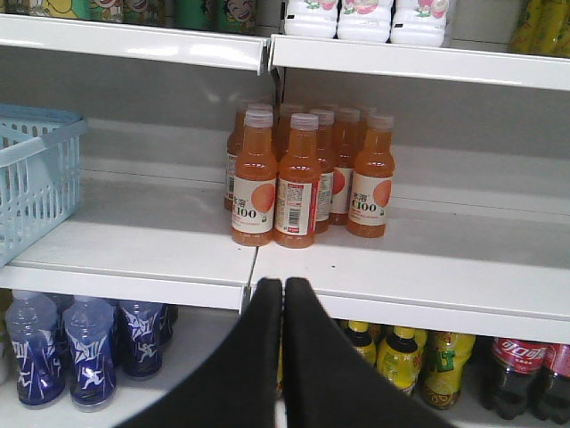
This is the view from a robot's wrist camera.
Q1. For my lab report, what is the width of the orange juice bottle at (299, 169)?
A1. 58 mm.

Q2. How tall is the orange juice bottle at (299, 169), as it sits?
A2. 191 mm.

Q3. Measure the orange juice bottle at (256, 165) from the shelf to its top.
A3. 191 mm.

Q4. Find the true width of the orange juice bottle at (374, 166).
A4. 57 mm.

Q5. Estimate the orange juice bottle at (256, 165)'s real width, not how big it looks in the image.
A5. 58 mm.

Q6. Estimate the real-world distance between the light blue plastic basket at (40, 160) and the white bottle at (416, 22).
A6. 504 mm.

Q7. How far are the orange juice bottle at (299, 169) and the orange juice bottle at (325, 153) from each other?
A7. 77 mm.

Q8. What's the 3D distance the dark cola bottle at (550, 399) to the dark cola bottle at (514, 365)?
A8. 100 mm.

